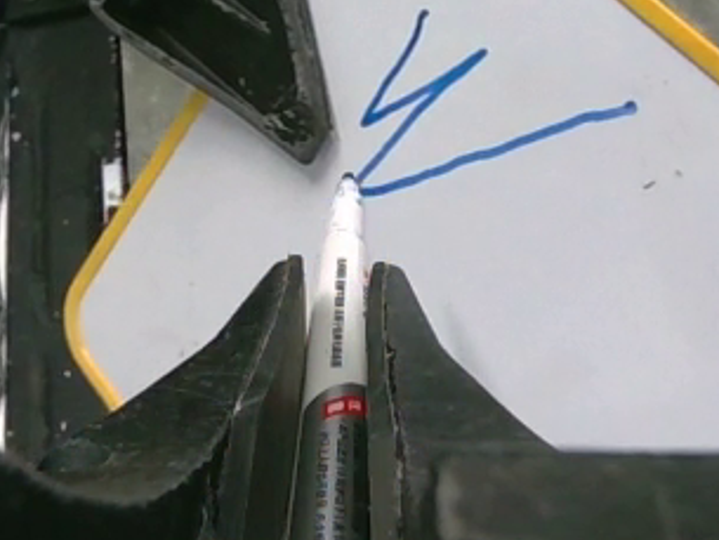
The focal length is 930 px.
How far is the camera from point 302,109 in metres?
0.250

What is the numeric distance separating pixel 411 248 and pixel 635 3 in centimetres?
8.4

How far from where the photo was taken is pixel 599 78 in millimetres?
214

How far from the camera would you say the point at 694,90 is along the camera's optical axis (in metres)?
0.203

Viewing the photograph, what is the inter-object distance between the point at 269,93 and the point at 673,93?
0.108m

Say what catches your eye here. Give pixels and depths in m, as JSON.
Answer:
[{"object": "grey marker", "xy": [335, 418], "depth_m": 0.120}]

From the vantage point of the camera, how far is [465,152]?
23.5cm

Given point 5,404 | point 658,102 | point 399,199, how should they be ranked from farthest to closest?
point 5,404, point 399,199, point 658,102

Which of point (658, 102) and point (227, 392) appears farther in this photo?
point (658, 102)

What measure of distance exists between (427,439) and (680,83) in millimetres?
149

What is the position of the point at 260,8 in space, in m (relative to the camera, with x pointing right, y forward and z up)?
(-0.028, 0.253, 0.073)

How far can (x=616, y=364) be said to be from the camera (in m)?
0.221

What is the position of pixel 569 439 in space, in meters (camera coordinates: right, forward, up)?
(0.051, 0.228, -0.041)

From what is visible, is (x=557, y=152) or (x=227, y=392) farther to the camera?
(x=557, y=152)

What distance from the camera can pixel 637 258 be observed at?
0.215m

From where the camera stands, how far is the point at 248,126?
27.2 cm

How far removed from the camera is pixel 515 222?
23.0cm
